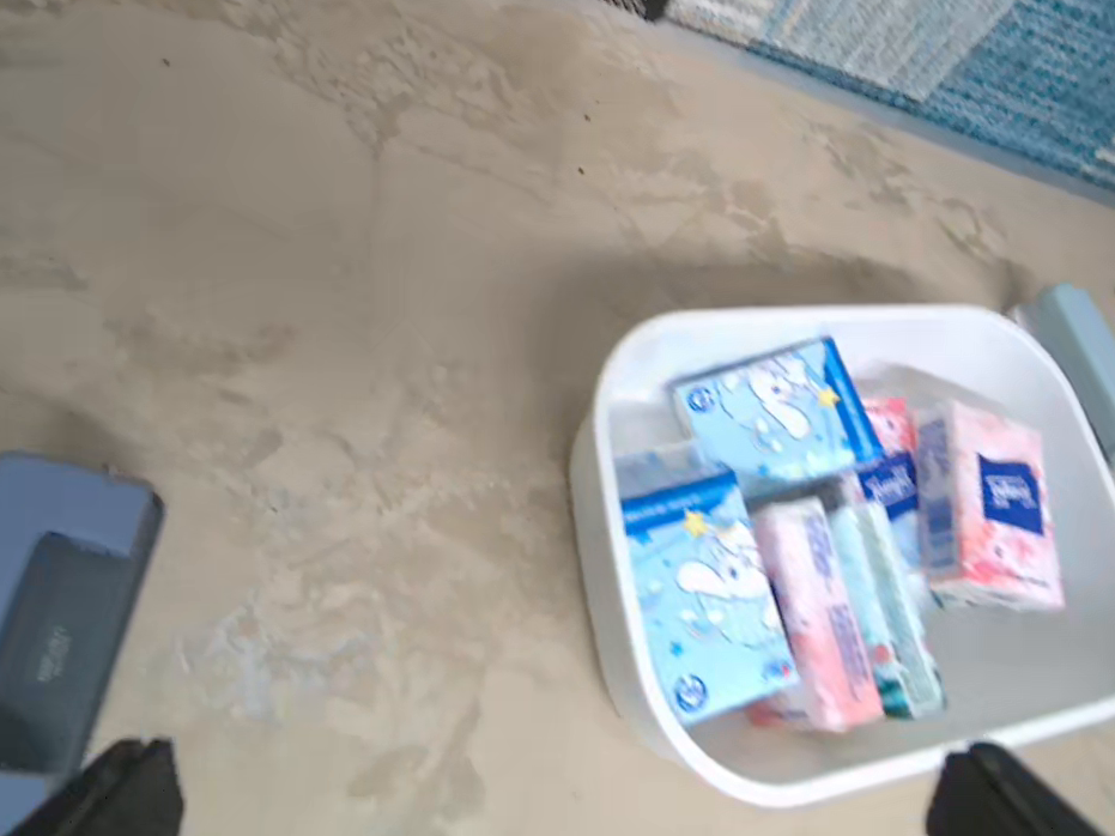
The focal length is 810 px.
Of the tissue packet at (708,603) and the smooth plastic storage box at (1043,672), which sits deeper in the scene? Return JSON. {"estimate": "smooth plastic storage box"}
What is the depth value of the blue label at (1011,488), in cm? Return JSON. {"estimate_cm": 34.8}
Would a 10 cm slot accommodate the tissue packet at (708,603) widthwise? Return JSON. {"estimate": true}
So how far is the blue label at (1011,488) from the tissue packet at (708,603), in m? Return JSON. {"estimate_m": 0.161}
